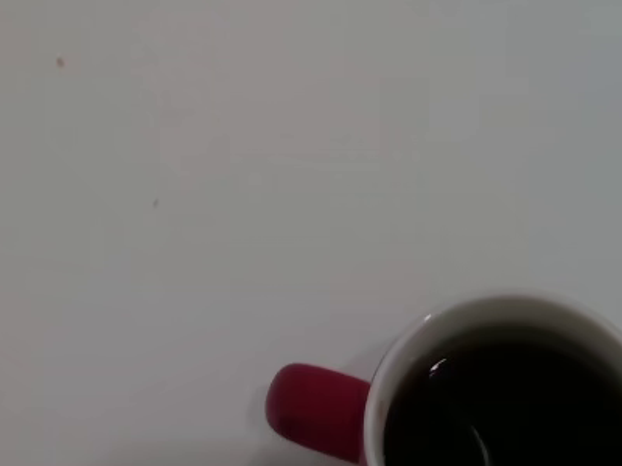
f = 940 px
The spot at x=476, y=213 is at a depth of 37.6 cm.
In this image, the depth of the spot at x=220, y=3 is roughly 44.8 cm.
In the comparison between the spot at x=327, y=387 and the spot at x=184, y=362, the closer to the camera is the spot at x=327, y=387.
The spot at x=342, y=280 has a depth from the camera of 37.4 cm.
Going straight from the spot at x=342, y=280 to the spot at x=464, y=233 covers 5.1 cm.
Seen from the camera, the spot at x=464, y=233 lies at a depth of 37.3 cm.
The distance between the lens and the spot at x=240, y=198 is 39.9 cm.
